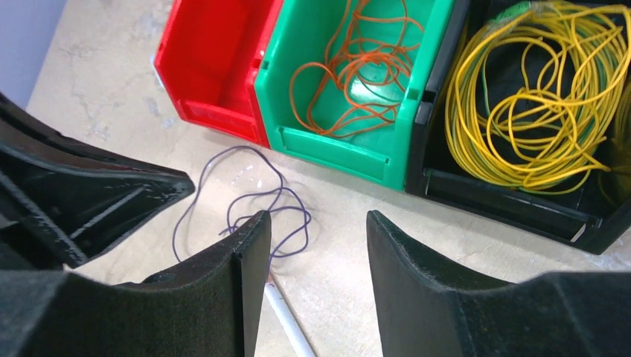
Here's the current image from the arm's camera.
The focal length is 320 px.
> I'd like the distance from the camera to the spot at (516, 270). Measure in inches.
9.0 inches.
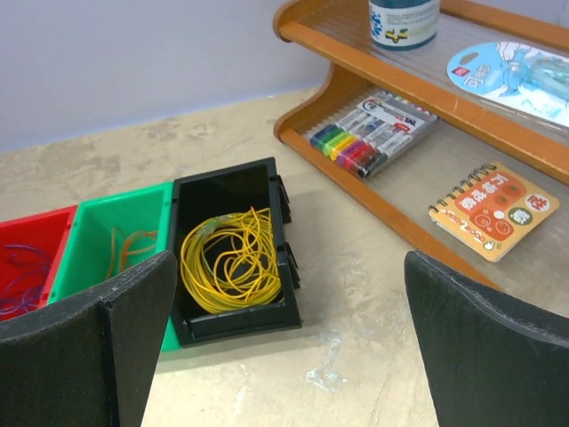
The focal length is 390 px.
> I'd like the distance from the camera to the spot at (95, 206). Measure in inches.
17.9 inches.
